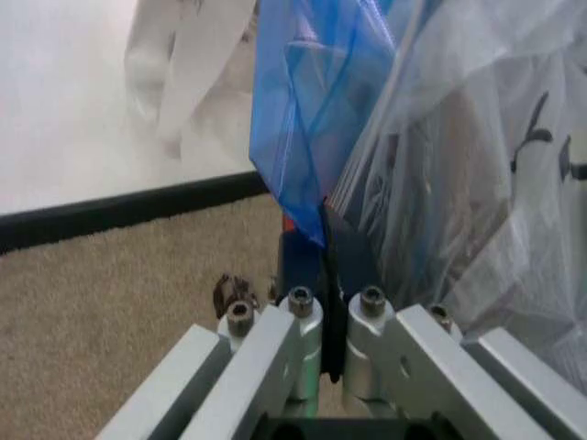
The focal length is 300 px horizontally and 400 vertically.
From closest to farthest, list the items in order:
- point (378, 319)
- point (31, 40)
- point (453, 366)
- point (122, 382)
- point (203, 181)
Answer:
point (453, 366) → point (378, 319) → point (31, 40) → point (122, 382) → point (203, 181)

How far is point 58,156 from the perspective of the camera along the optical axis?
35.1cm

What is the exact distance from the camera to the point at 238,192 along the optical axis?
55.2 cm

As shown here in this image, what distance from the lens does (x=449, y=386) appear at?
63 mm

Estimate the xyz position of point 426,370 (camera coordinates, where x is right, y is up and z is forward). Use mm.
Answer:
(31, -26, 69)

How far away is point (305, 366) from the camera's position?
8.9 cm

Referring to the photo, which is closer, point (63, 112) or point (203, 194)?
point (63, 112)

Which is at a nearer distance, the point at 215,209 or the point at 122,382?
the point at 122,382

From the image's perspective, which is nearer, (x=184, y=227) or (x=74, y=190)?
(x=74, y=190)

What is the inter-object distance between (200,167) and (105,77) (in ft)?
0.555

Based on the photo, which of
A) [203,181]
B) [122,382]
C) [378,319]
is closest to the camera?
[378,319]

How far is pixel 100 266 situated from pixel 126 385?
13.8cm

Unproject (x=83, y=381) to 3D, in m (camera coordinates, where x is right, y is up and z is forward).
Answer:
(-0.254, -0.146, 0.356)

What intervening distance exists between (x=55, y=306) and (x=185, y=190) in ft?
0.681

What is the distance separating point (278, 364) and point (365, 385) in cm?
3.5

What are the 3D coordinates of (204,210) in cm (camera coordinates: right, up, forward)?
(-16.0, 1.5, 53.1)

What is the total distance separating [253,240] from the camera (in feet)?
1.785

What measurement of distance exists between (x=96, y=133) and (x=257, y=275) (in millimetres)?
279

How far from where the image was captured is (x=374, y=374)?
90 millimetres

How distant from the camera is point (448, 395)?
0.064 metres

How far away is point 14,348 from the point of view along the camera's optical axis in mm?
346

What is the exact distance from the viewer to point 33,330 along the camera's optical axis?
361mm

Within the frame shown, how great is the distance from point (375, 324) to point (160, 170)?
42.3cm
